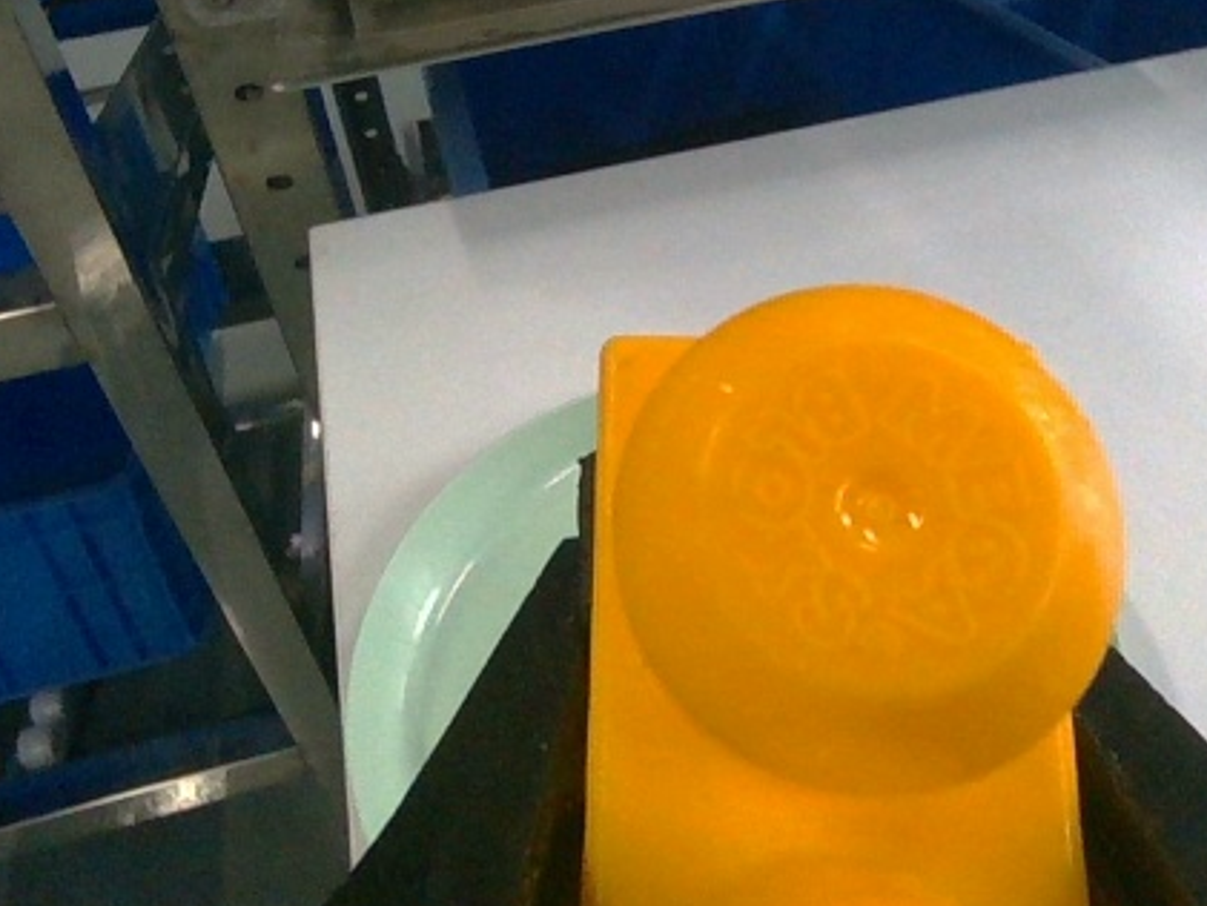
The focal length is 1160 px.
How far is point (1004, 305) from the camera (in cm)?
40.0
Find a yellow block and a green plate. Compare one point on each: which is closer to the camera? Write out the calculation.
Yellow block: at (861, 551), depth: about 6.2 cm
Green plate: at (460, 574), depth: about 31.8 cm
Depths: 6.2 < 31.8
Answer: yellow block
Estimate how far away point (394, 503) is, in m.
0.346
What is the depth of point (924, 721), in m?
0.063
